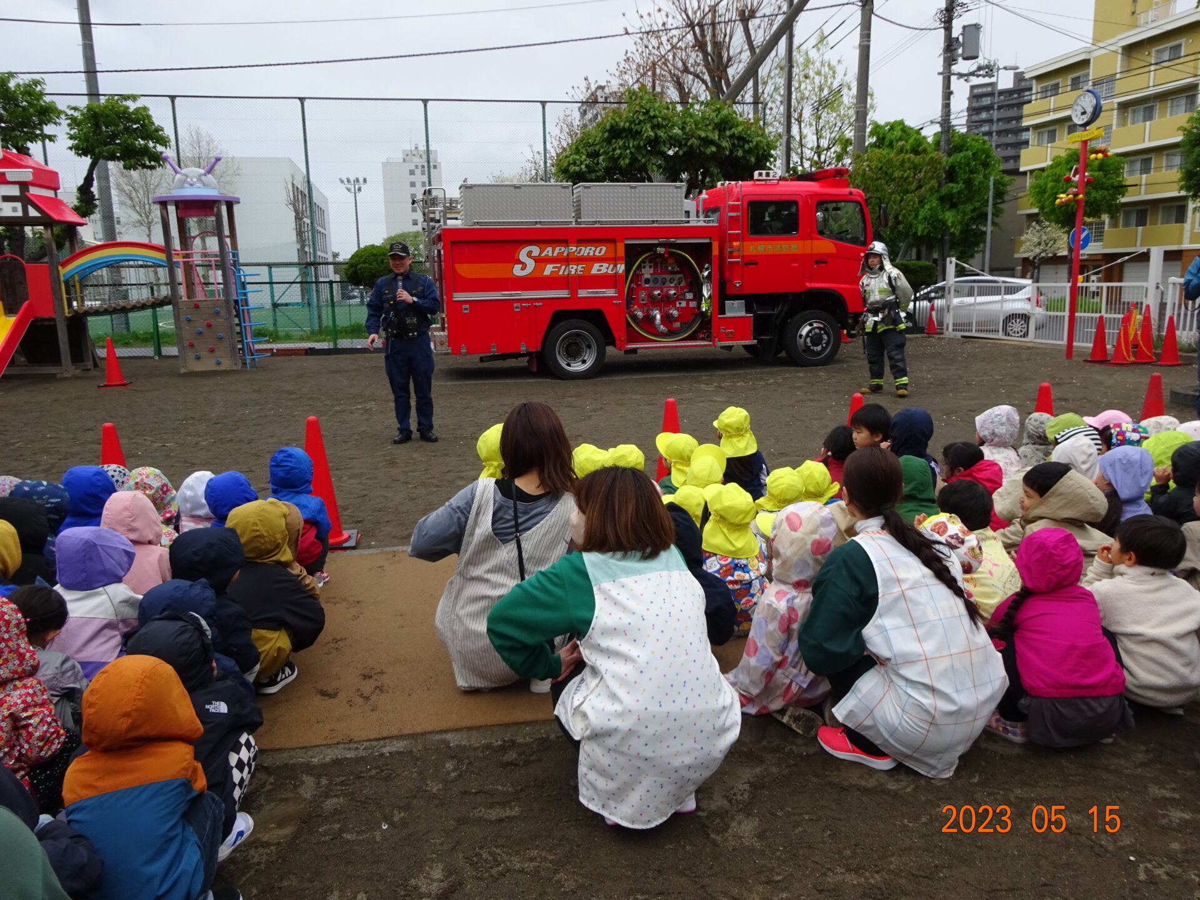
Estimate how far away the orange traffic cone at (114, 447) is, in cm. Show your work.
Edge pixels: (113, 423), (113, 464)
True span ≈ 30.1 cm
Apparent span = 464 − 423 = 41 px
Focal length ≈ 850 px
Distance = focal length × true span / apparent span = 850 × 30.1 / 41 = 624.0 cm
